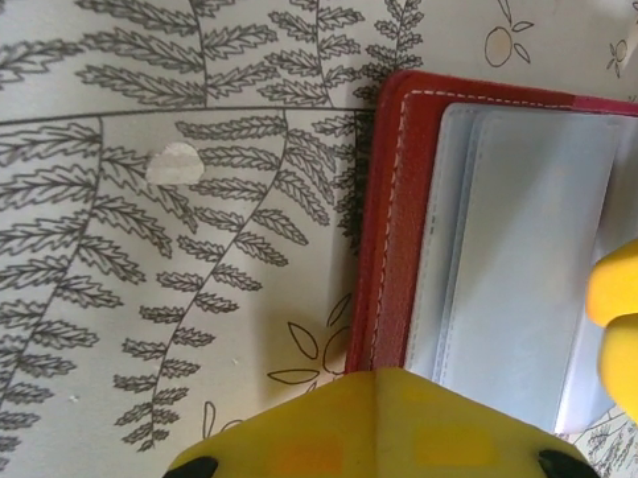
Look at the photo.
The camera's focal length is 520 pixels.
### Compute the left/right, up/down and forward/back components of the move to the red card holder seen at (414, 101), in the hand frame. [inches]
The arm brings its fingertips to the red card holder by translating the gripper 0.2 inches to the right, 2.0 inches up and 0.5 inches forward.

